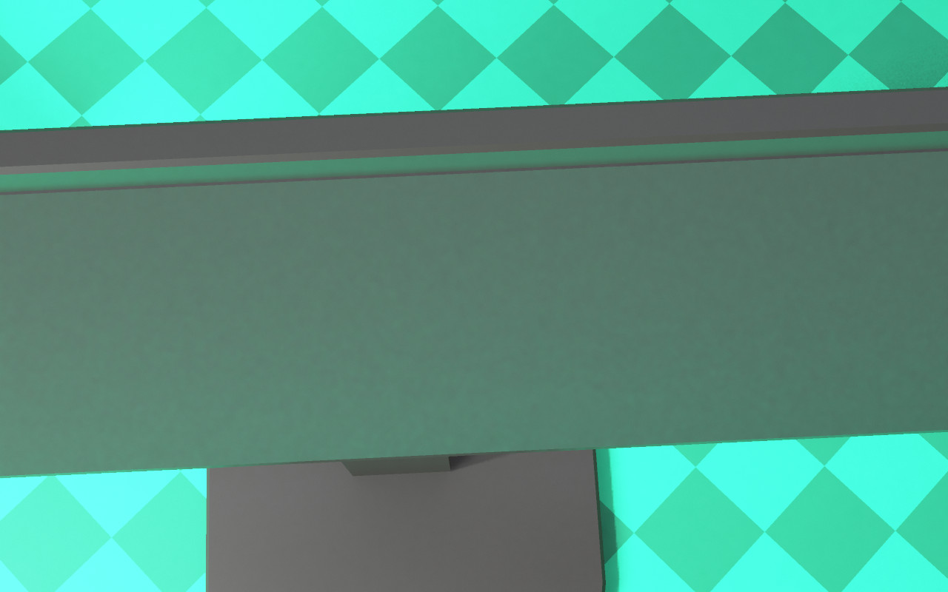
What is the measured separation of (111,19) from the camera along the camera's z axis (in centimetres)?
76.7

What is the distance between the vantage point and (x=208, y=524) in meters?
0.674

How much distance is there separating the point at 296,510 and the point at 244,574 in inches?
1.73

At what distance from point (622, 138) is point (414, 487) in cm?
49.9

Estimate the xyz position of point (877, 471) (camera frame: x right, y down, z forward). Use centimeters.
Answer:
(23.0, 10.0, 69.0)

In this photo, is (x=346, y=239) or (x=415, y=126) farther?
(x=346, y=239)

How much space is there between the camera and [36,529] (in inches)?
26.88

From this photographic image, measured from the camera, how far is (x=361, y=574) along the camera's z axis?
2.185 ft

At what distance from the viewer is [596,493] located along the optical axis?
67.8 cm

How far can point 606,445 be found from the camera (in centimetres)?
53.9

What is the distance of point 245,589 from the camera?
66.4cm

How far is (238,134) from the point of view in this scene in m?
0.201

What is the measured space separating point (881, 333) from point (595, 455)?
35.0cm

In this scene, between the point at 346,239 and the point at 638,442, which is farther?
the point at 638,442

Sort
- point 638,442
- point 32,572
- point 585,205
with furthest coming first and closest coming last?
point 32,572, point 638,442, point 585,205

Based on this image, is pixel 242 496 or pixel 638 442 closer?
pixel 638 442

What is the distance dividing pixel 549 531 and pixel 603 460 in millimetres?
53

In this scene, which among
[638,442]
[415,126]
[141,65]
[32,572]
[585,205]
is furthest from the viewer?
[141,65]

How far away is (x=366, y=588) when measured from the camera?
664 millimetres

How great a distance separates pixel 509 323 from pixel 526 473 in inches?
14.89

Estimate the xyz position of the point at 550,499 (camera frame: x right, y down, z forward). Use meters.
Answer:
(0.043, 0.114, 0.676)

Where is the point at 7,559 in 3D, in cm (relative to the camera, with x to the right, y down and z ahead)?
(-26.1, 14.7, 67.8)

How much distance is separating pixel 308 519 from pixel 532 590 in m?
0.130
